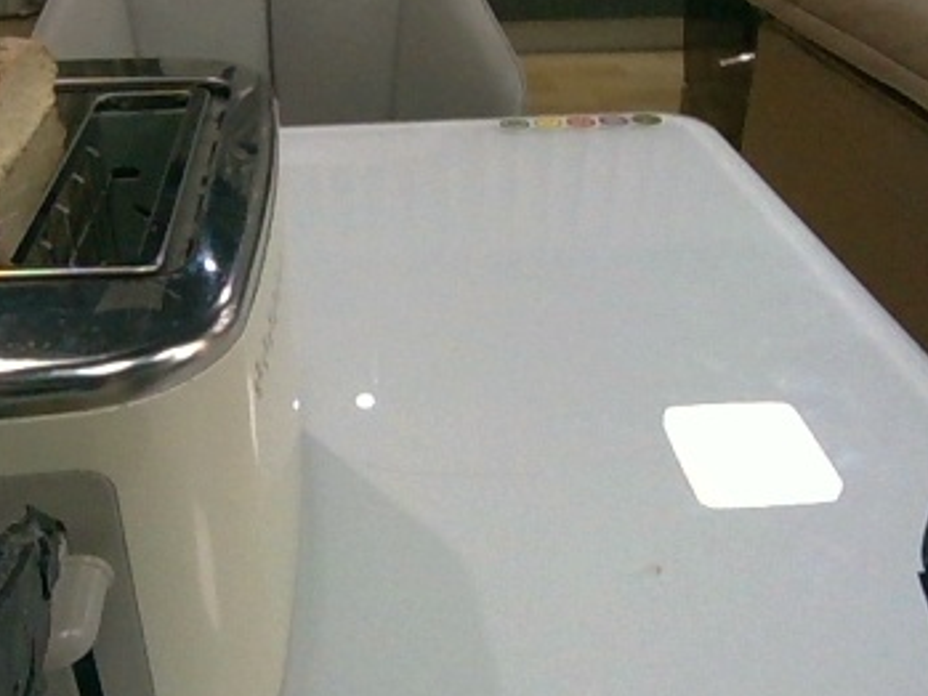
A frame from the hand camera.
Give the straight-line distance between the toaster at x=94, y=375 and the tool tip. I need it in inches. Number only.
6.5
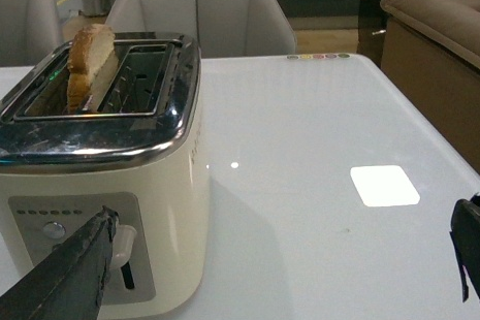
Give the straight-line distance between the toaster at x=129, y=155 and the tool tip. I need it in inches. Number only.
6.5
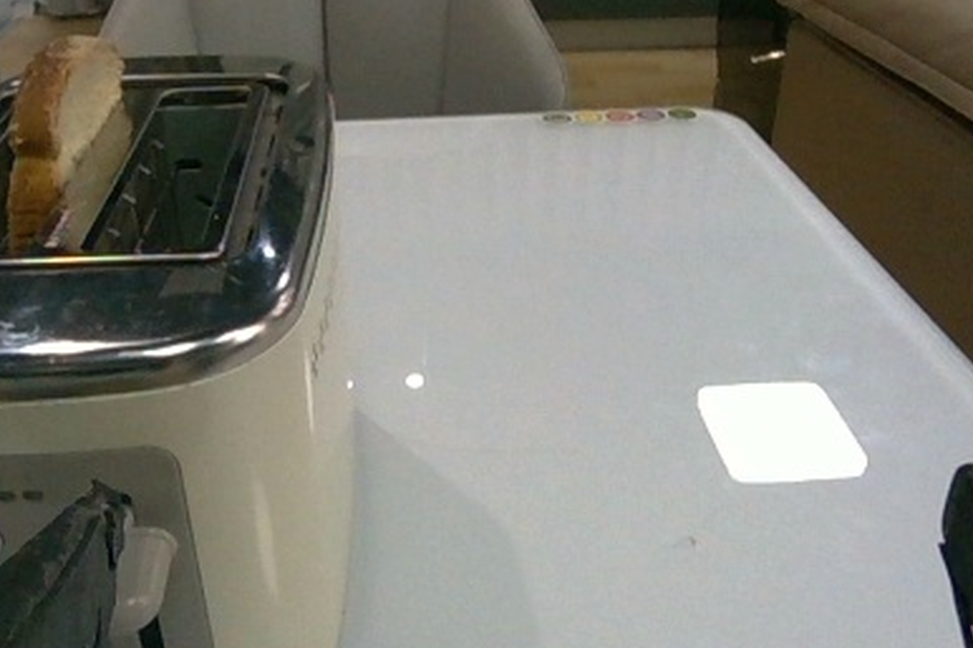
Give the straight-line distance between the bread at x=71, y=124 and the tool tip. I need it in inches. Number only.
11.1
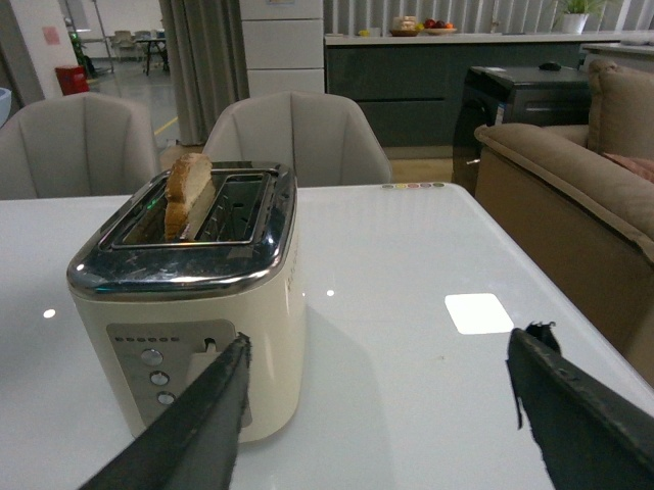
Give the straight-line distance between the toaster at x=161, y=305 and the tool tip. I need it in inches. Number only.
7.2
